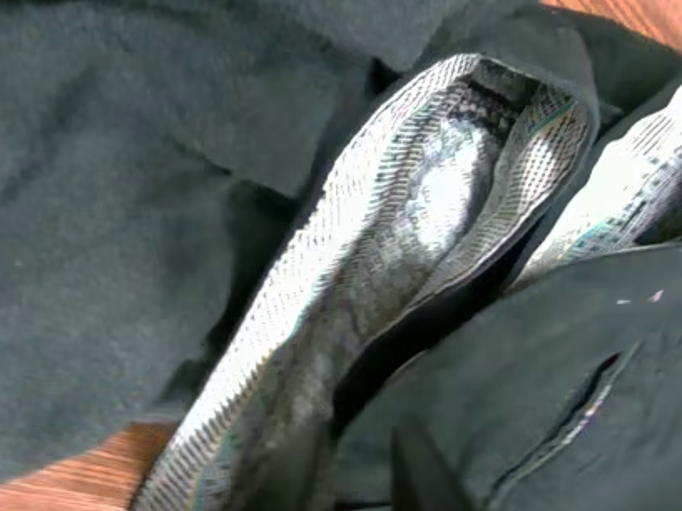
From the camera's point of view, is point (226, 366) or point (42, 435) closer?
point (42, 435)

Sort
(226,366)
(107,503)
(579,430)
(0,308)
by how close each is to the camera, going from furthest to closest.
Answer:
(579,430) > (107,503) > (226,366) > (0,308)

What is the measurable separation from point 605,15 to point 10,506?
0.23 meters

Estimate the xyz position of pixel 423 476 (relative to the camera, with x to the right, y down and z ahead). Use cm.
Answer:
(1.1, 2.8, 6.9)

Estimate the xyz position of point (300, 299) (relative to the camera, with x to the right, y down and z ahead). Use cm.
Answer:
(-1.0, 1.1, 13.5)

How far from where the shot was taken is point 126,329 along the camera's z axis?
0.384ft

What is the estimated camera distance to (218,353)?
5.38 inches

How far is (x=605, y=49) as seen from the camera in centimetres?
15.4

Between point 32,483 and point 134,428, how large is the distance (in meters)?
0.03

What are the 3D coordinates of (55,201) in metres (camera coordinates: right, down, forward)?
(-0.053, -0.010, 0.102)

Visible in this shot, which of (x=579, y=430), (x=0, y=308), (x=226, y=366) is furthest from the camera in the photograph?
(x=579, y=430)

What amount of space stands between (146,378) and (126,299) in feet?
0.06

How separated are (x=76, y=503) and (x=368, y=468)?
0.09 m

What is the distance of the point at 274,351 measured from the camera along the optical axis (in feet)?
0.46

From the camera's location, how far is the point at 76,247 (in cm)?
10.8

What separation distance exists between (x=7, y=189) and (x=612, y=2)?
17.1 centimetres

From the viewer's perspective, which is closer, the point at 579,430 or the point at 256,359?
the point at 256,359

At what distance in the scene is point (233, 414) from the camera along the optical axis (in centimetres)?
14.4

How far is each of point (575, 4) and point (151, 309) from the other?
0.15m

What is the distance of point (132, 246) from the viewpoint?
11.2 cm

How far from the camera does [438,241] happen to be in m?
0.14

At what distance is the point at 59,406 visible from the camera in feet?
0.38

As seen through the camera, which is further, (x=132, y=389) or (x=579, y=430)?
(x=579, y=430)
